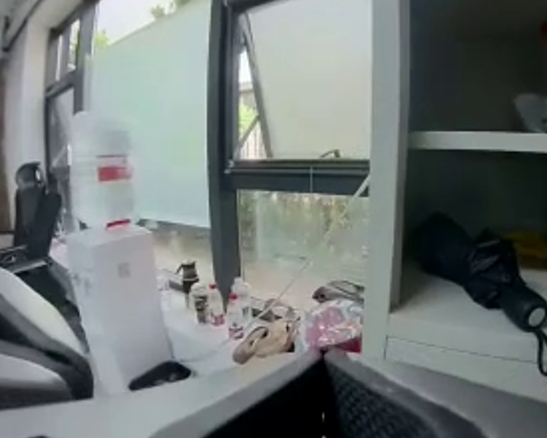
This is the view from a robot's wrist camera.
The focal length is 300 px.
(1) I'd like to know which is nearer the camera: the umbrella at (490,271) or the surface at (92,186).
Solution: umbrella at (490,271)
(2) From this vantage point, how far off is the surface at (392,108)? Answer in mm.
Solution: 270
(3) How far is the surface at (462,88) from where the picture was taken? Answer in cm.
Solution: 50.0
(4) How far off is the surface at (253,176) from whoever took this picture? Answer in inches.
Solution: 50.1
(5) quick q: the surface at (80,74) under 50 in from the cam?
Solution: No.
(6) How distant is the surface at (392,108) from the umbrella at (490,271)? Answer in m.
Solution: 0.225
